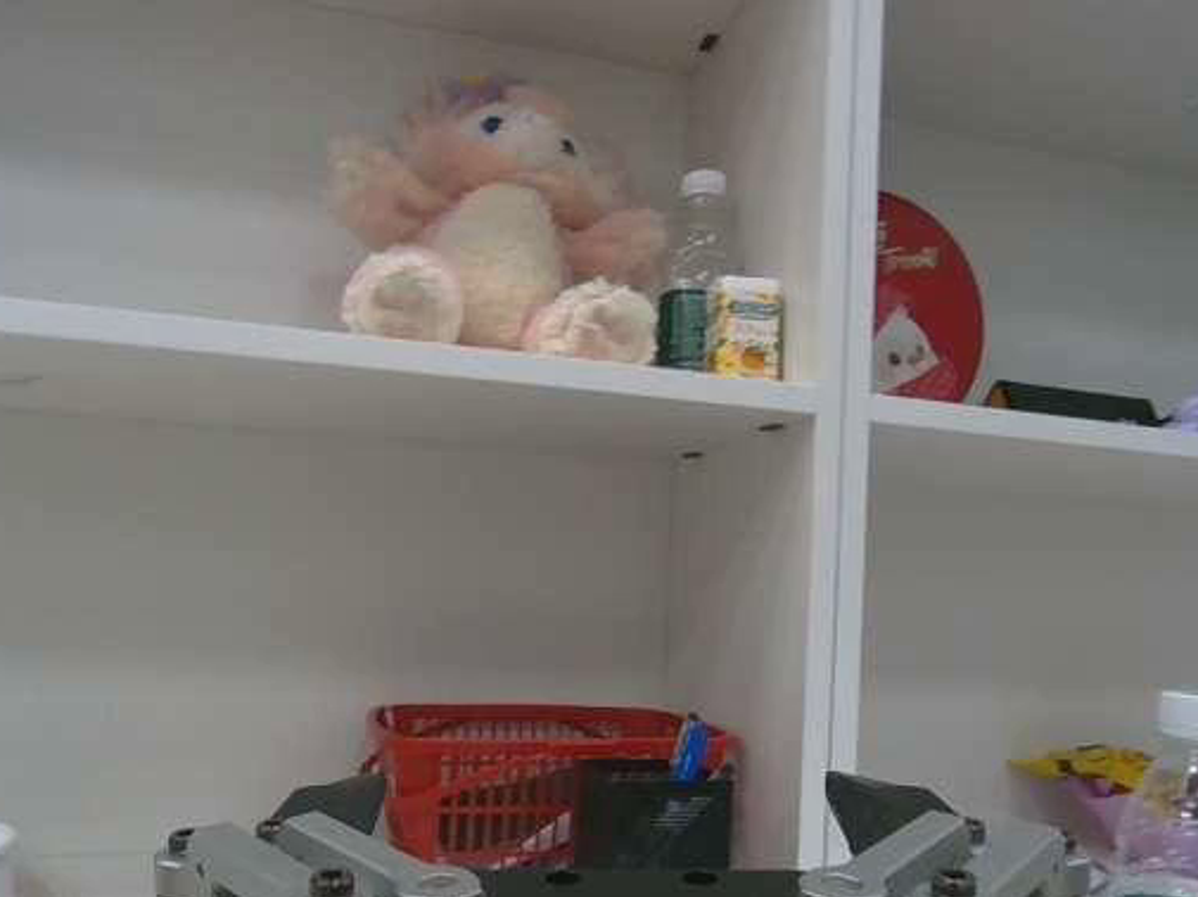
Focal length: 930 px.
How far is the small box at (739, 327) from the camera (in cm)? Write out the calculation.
True size: about 4.9 cm
Edges: (708, 327), (781, 327)
Size in the image = 781 - 708 = 73 px
Distance from the camera = focal length * true size / size in the image = 930 * 4.9 / 73 = 62.4 cm
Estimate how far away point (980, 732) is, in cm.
88.8
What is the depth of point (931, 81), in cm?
80.1
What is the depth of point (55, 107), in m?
0.683
